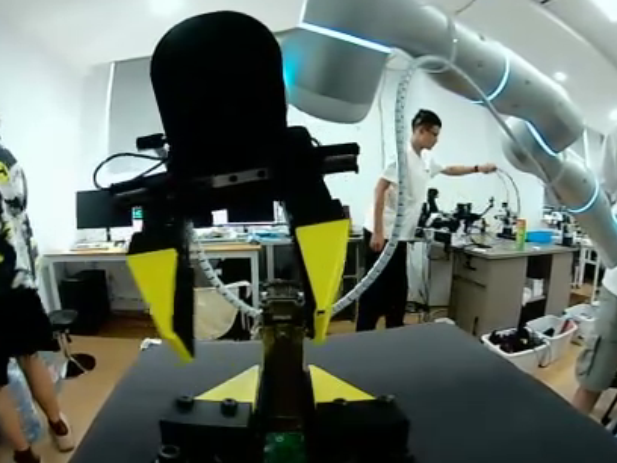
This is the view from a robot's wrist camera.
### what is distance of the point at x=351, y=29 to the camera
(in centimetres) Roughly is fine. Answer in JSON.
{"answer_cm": 25}

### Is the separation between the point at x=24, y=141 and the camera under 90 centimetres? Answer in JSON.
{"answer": false}

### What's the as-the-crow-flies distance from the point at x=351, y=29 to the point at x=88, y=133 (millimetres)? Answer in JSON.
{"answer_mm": 3275}

